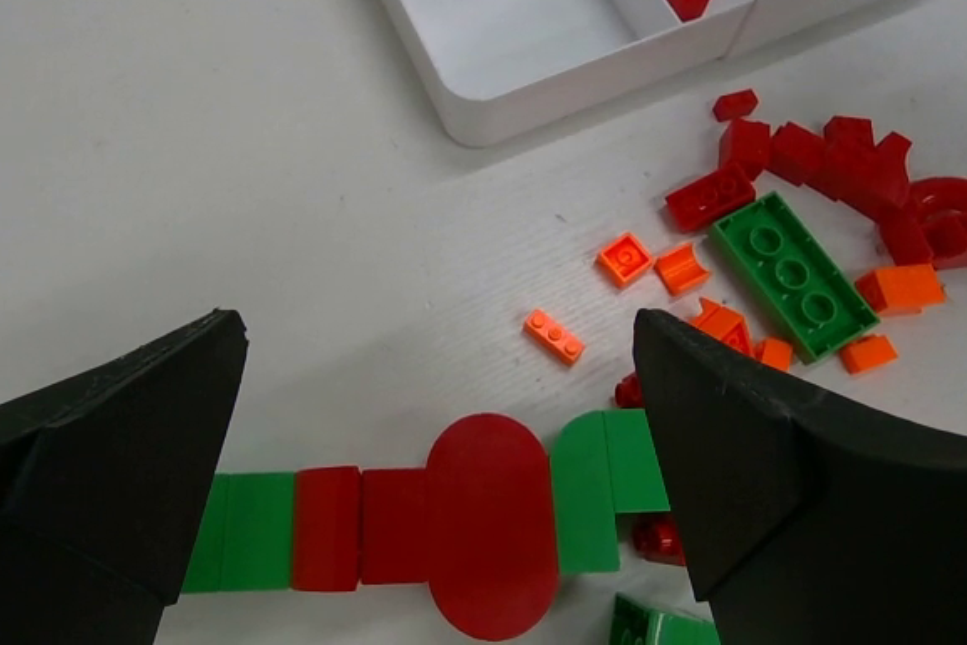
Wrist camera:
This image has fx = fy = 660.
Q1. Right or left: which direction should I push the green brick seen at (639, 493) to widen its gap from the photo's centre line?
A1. right

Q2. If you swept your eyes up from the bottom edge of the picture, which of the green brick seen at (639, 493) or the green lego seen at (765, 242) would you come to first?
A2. the green brick

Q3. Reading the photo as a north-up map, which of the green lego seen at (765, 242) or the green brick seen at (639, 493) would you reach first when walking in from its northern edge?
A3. the green lego

